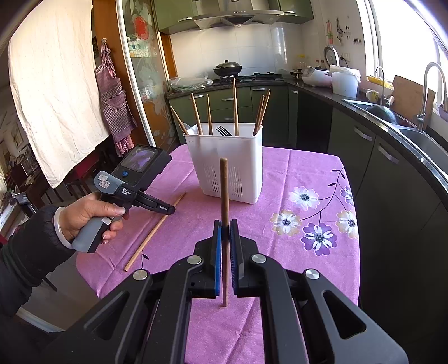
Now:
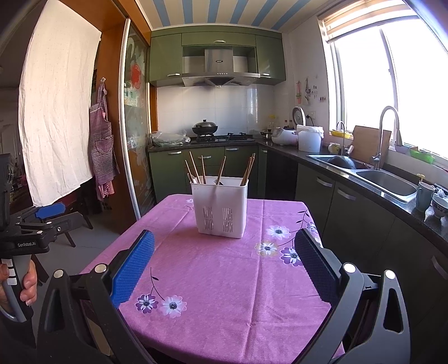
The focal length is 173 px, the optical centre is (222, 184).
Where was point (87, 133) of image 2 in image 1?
[96, 95]
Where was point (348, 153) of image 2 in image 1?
[388, 104]
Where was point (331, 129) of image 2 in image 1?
[368, 74]
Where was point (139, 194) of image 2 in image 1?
[161, 143]
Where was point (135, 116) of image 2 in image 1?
[148, 66]
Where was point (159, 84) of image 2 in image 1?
[172, 31]
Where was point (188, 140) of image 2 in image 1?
[210, 82]
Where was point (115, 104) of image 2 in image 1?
[121, 59]
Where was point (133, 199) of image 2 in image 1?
hidden
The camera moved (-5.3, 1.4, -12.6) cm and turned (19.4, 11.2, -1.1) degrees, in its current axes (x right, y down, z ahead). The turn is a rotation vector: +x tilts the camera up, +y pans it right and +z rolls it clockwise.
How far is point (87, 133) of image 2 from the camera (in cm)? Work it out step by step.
In image 1: (96, 95)
Lens distortion: too large to triangulate
Depth ≈ 106.5 cm
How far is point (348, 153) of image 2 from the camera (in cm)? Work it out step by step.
In image 1: (388, 104)
Lens distortion: too large to triangulate
Depth ≈ 98.5 cm
